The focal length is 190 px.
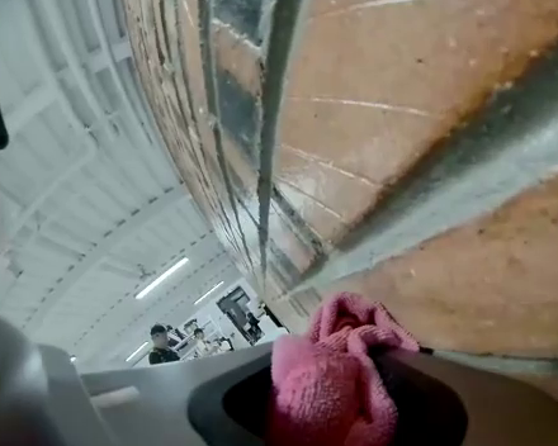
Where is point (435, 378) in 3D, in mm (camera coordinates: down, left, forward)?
(57, -54, 40)

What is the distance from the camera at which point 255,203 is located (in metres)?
0.153

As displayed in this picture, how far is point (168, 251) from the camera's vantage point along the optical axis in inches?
138.75

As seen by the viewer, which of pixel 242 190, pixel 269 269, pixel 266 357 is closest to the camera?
pixel 266 357

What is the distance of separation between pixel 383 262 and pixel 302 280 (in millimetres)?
121

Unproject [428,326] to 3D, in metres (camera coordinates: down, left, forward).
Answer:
(0.039, -0.055, 0.052)

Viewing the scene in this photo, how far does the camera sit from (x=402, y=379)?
0.165 feet

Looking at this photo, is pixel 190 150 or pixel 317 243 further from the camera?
pixel 190 150

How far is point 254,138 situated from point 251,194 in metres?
0.061

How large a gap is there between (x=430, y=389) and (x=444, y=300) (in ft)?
0.119

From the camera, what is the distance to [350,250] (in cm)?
7.3

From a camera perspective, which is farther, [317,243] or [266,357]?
[317,243]

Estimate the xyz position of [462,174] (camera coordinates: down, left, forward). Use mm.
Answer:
(-10, -32, 24)

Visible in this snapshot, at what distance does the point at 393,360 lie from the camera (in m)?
0.060

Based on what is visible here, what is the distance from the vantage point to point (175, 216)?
9.934 ft

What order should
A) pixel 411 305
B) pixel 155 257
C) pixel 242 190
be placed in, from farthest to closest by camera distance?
1. pixel 155 257
2. pixel 242 190
3. pixel 411 305

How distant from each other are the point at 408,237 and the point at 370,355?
66mm

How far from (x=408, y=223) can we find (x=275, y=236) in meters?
0.123

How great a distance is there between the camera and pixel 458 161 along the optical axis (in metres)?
0.024

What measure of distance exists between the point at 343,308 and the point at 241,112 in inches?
4.44

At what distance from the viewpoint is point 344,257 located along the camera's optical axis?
0.263ft

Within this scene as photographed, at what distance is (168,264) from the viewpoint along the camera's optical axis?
3.792m

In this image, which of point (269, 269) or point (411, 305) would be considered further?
point (269, 269)
